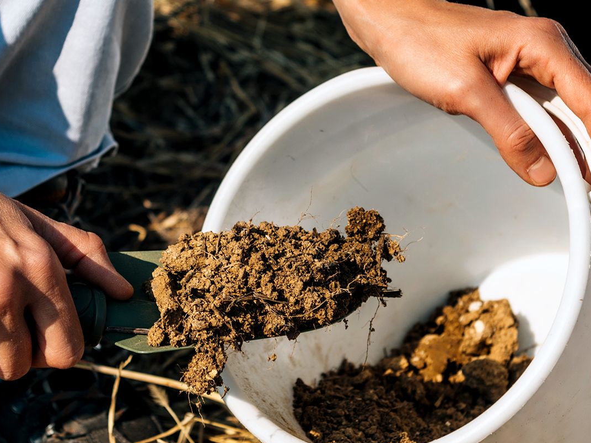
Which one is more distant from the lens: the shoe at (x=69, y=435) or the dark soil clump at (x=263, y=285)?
The shoe
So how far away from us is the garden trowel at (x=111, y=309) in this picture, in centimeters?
48.4 cm
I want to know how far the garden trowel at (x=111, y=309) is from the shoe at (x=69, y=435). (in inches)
7.0 in
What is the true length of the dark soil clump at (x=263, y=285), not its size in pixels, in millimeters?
140 mm
